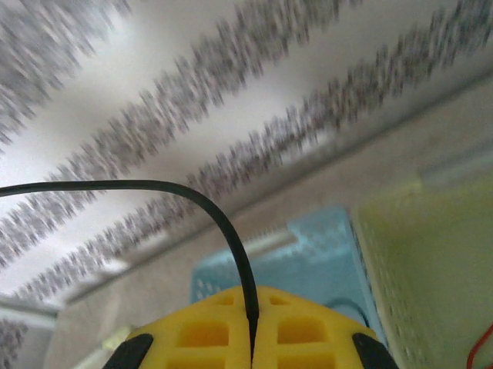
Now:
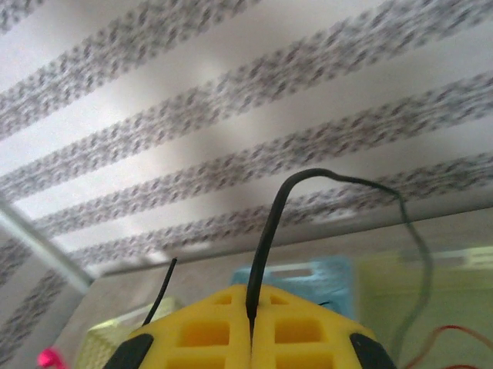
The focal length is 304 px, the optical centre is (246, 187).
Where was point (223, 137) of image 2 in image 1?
[101, 86]
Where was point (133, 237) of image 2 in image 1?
[73, 257]
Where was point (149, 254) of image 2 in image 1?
[105, 267]
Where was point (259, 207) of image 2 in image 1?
[202, 168]
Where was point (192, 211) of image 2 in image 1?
[123, 205]
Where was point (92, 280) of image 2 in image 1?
[57, 312]
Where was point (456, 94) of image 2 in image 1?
out of view
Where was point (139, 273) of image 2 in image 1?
[103, 290]
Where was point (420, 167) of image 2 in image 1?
[408, 33]
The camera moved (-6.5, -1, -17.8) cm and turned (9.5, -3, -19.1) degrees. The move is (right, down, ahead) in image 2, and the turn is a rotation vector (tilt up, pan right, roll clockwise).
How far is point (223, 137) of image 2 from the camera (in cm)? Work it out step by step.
In image 1: (101, 86)
Lens distortion: small
Without the rotation = (101, 86) rotated by (-9.5, 3, 19.1) degrees = (156, 104)
Disparity in x = 156 - 223 = -67 px
Pixels from centre = 156 - 246 = -90 px
Depth = (focal length * move right - pixels from centre * move ahead) / disparity = (304 * (-6.5) - (-90) * (-17.8)) / (-67) = (-1976 - 1602) / (-67) = -3578 / (-67) = 53.4 cm
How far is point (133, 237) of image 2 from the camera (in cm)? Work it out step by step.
In image 1: (73, 257)
Lens distortion: small
Without the rotation = (73, 257) rotated by (-9.5, 3, 19.1) degrees = (66, 249)
Disparity in x = 66 - 133 = -67 px
Pixels from centre = 66 - 246 = -180 px
Depth = (focal length * move right - pixels from centre * move ahead) / disparity = (304 * (-6.5) - (-180) * (-17.8)) / (-67) = (-1976 - 3204) / (-67) = -5180 / (-67) = 77.3 cm
